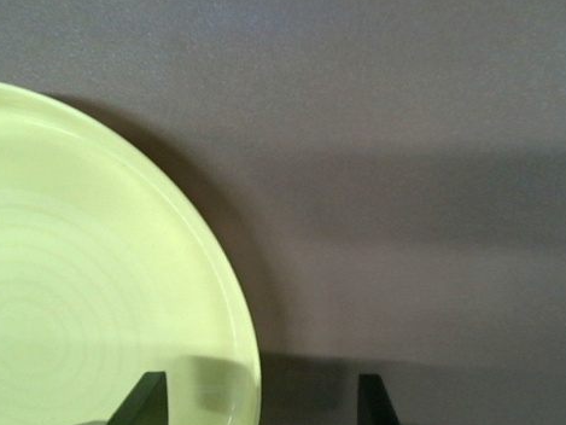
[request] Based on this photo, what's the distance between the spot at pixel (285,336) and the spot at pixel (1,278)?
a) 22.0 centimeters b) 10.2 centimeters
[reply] b) 10.2 centimeters
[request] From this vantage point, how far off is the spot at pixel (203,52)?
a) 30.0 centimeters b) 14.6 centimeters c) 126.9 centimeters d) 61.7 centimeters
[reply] b) 14.6 centimeters
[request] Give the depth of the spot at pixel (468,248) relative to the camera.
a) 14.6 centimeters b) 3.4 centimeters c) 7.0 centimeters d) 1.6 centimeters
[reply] a) 14.6 centimeters
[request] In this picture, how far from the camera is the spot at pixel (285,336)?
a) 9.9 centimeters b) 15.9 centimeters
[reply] b) 15.9 centimeters
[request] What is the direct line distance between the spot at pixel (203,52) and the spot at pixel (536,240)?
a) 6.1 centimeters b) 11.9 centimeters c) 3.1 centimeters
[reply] b) 11.9 centimeters
